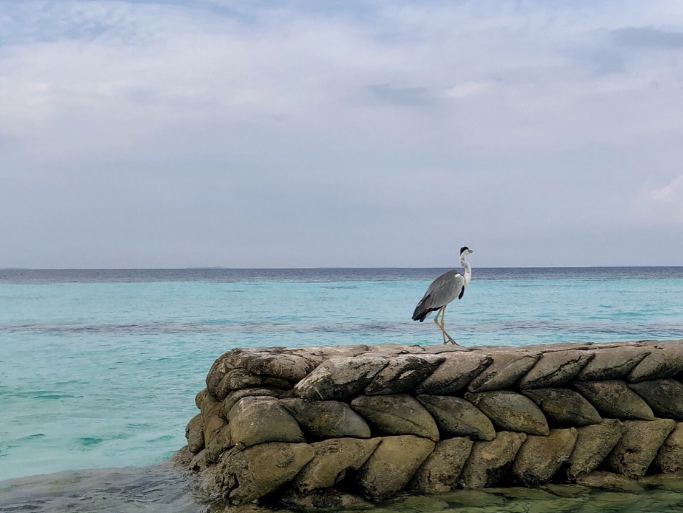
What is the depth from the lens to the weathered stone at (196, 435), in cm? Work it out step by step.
Edge pixels: (193, 416), (195, 453)
Actual size parallel to the image plane: about 32.7 cm
Size in the image = sqrt((195 - 193)^2 + (453 - 416)^2) = 37 px
Focal length: about 840 px
Depth = focal length * actual size / size in the image = 840 * 32.7 / 37 = 742.4 cm
